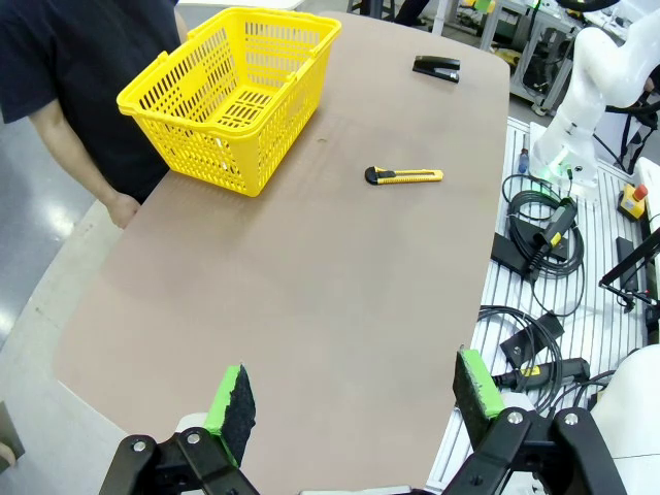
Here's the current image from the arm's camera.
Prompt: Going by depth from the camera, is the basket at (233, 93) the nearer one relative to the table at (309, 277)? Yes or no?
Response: No

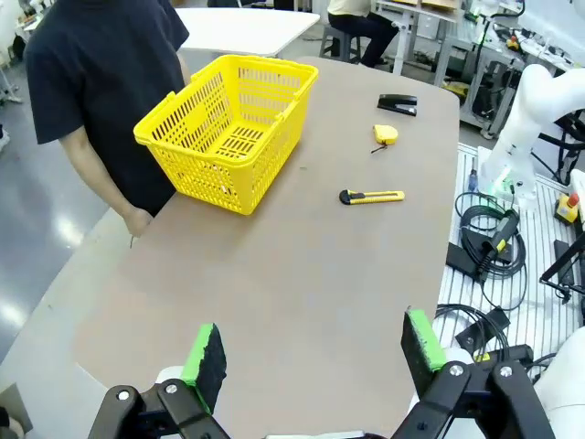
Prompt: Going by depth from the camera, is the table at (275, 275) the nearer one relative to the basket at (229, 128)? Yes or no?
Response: Yes

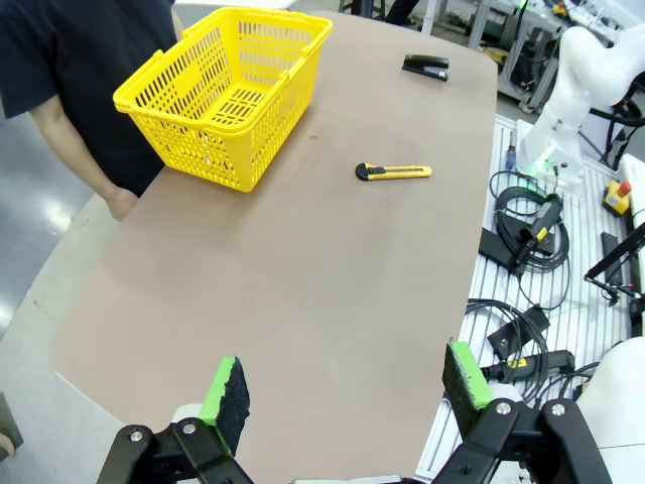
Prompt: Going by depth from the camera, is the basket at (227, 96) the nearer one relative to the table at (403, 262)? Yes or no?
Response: No

